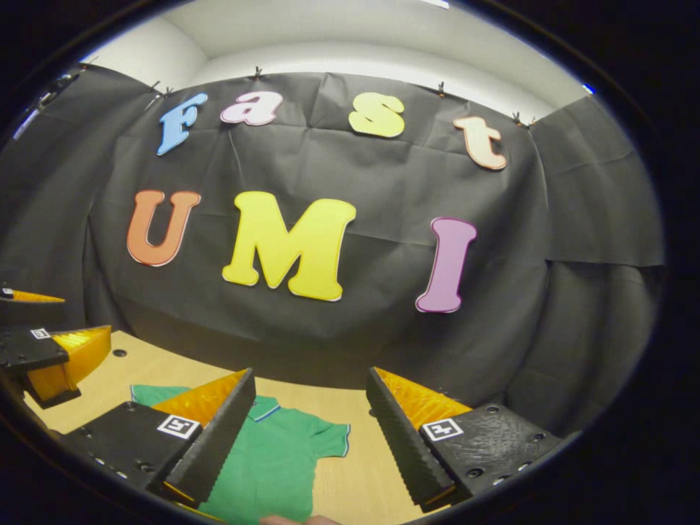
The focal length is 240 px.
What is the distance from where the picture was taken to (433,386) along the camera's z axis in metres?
0.660

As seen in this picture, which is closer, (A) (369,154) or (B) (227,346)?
(B) (227,346)

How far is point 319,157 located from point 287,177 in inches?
5.00

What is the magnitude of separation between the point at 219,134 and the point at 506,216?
3.504ft

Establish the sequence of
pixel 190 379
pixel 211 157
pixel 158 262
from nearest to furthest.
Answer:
pixel 190 379
pixel 158 262
pixel 211 157

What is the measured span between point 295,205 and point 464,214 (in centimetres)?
52.9

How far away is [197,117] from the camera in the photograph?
59.6cm

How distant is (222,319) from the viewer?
59.0 centimetres

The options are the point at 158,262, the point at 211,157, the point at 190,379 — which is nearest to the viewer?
the point at 190,379

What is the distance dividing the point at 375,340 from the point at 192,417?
2.065ft

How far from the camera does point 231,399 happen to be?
8.6 centimetres

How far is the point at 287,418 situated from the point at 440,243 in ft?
2.297

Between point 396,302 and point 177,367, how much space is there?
28.61 inches

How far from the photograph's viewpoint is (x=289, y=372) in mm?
643

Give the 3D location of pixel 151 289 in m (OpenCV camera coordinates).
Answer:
(-0.643, 0.099, 0.550)

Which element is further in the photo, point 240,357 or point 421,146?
point 421,146

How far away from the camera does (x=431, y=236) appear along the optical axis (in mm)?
656

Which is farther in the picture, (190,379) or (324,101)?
(324,101)

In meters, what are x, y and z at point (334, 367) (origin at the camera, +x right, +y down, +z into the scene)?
(-0.038, 0.366, 0.653)

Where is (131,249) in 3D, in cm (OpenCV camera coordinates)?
(-74.8, -6.0, 53.9)

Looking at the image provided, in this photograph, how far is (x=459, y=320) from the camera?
65.2 cm

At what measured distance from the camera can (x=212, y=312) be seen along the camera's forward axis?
587 mm

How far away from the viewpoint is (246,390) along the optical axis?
11.0 centimetres
